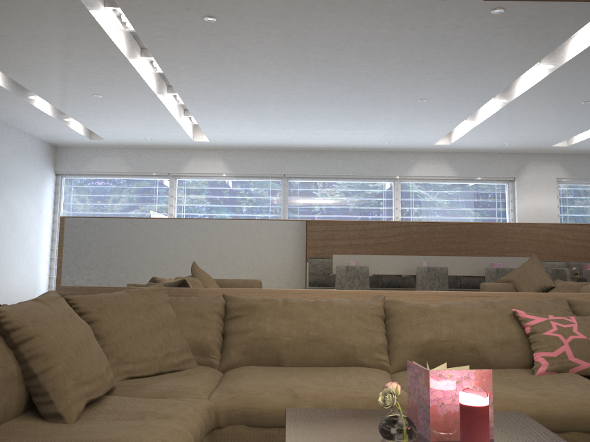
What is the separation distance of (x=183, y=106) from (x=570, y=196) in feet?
20.0

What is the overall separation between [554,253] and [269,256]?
4.34ft

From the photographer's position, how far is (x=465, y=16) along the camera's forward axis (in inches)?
163

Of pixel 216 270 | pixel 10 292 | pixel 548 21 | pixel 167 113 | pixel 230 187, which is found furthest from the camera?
pixel 230 187

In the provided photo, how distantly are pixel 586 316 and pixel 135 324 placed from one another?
1838 mm

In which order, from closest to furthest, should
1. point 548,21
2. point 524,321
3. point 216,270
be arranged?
point 524,321
point 216,270
point 548,21

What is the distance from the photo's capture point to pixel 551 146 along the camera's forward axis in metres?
8.87

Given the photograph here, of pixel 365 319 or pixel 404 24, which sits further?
pixel 404 24

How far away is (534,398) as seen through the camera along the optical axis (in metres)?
2.05

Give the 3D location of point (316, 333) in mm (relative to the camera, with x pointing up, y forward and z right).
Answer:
(-446, 2488, 84)

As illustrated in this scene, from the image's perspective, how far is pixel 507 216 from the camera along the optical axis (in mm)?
9550

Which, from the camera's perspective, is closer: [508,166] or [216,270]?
[216,270]

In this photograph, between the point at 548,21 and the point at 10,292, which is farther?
the point at 10,292

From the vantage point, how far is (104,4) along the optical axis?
4438 millimetres

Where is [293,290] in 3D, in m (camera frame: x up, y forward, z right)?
(-0.32, 2.85, -0.01)

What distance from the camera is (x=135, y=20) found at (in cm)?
427

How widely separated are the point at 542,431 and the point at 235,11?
336cm

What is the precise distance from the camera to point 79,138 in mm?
8712

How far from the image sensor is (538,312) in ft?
8.41

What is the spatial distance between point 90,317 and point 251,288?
2.76 feet

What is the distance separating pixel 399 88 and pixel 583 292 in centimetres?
351

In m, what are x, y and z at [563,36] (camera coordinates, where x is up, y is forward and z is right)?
(1.38, 4.50, 2.00)

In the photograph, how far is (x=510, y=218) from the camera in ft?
31.2
